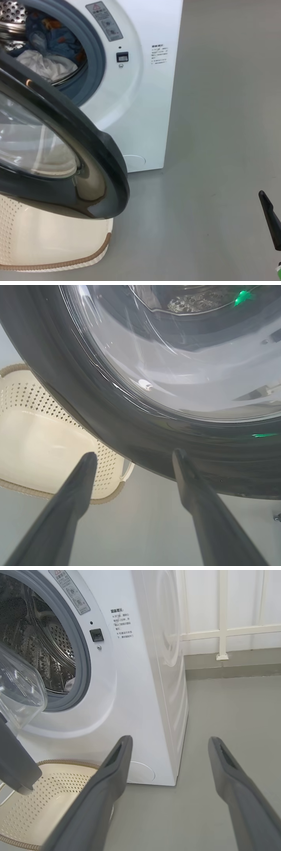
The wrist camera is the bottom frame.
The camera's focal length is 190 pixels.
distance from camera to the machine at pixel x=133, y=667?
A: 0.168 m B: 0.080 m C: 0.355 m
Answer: C: 0.355 m
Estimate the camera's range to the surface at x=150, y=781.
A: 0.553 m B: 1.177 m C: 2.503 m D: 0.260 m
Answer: A: 0.553 m
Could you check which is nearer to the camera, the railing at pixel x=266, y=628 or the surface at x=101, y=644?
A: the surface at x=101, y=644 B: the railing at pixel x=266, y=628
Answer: A: the surface at x=101, y=644
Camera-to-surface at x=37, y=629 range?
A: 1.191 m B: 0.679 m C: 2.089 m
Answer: B: 0.679 m
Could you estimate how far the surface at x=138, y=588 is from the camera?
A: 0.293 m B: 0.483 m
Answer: A: 0.293 m
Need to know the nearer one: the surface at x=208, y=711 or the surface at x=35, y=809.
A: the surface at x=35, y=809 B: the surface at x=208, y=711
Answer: A: the surface at x=35, y=809
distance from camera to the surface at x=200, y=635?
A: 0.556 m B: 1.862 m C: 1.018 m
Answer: C: 1.018 m
